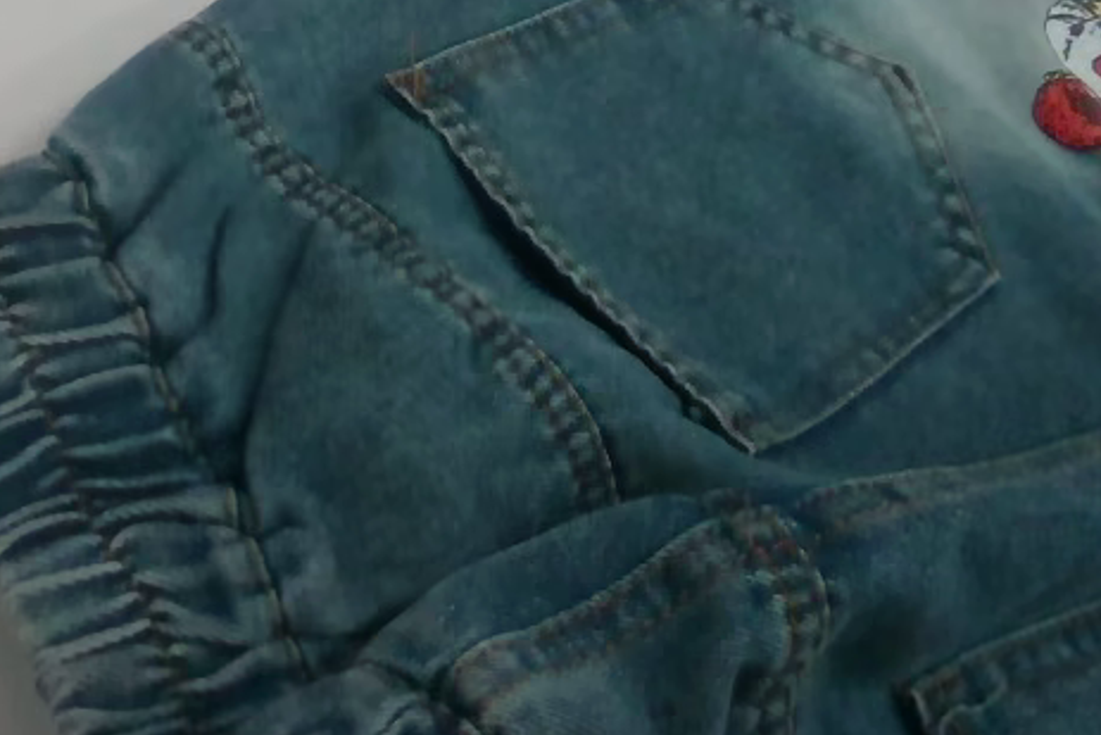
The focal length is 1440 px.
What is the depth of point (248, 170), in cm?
34.1
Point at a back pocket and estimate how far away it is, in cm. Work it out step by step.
Location: (716, 198)
Opposite edges: (574, 1), (900, 361)
Apparent span = sqrt((900 - 574)^2 + (361 - 1)^2) = 486 px
Actual span: about 13.4 cm
Distance from the camera = focal length * actual span / apparent span = 1440 * 13.4 / 486 = 39.7 cm
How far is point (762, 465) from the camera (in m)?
0.322
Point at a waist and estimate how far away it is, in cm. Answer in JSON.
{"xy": [53, 438], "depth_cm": 28.5}
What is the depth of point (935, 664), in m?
0.310
